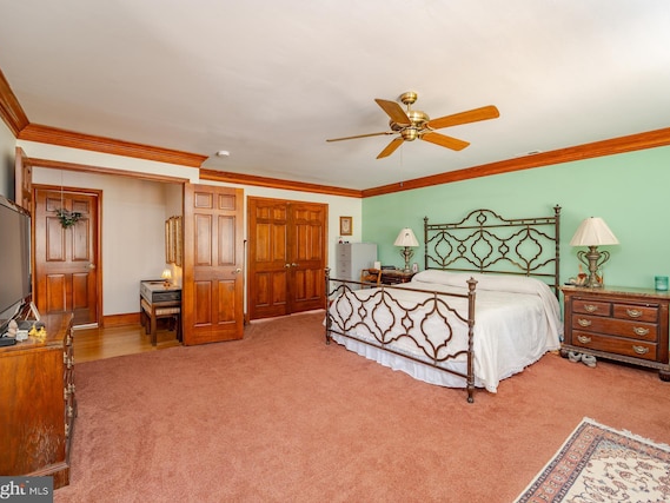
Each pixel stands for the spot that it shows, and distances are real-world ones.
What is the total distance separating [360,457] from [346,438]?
0.69 feet

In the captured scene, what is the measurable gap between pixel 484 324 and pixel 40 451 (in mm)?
2980

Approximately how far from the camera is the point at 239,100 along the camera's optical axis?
2.67 m

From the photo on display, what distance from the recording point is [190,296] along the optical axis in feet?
13.8

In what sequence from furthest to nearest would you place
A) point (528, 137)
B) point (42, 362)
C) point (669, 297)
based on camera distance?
1. point (528, 137)
2. point (669, 297)
3. point (42, 362)

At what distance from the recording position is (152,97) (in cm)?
265

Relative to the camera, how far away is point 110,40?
6.32ft

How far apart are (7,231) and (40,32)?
1.11 meters

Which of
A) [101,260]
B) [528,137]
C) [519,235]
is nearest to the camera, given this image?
[528,137]

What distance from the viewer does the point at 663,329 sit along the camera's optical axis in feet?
9.39

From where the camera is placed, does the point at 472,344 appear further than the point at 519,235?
No

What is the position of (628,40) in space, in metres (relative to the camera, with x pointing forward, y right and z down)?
(1.80, 1.68, -1.21)

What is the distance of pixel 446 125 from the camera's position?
2.32 metres

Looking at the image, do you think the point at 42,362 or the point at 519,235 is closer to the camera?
the point at 42,362

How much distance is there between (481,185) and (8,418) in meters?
5.20

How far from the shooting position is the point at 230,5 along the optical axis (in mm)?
1614

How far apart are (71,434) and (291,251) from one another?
4.19 m

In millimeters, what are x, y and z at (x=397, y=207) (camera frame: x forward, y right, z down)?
(6138, 1195, -824)

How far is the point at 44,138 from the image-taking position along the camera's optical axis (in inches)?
134

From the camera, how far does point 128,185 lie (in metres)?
5.43

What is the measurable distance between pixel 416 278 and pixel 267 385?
2809 mm

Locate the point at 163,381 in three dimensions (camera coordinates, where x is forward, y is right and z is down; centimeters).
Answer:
(313, -160, 121)

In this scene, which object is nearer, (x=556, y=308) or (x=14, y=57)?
(x=14, y=57)
